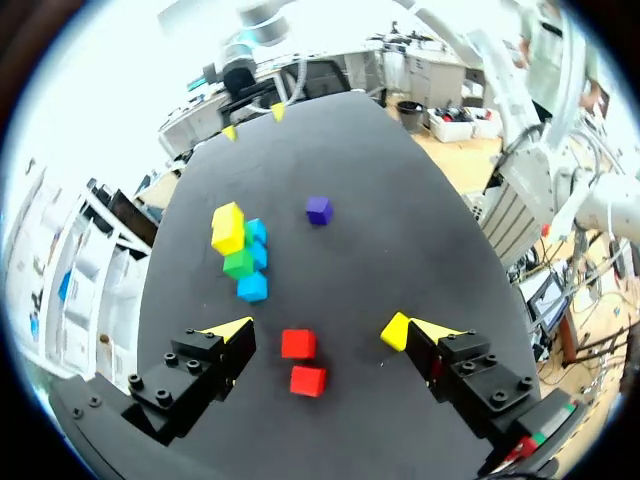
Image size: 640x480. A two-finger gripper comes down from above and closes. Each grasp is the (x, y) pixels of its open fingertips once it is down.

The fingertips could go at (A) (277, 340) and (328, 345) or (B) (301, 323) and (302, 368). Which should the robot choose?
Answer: A

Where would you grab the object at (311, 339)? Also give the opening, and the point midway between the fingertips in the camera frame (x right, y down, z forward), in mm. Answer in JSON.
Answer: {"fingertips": [[281, 345], [323, 346]], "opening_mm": 53, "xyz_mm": [-33, 121, 229]}

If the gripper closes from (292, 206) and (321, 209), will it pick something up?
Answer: No

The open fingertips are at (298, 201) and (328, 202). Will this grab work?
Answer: No

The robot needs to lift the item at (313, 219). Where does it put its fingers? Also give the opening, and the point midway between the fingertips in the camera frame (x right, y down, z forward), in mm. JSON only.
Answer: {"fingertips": [[304, 216], [335, 219]], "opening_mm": 52, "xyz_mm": [-15, -41, 324]}

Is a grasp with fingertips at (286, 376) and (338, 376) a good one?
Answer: Yes

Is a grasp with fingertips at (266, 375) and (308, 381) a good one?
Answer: No

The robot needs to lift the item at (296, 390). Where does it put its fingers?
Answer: [[289, 376], [334, 382]]

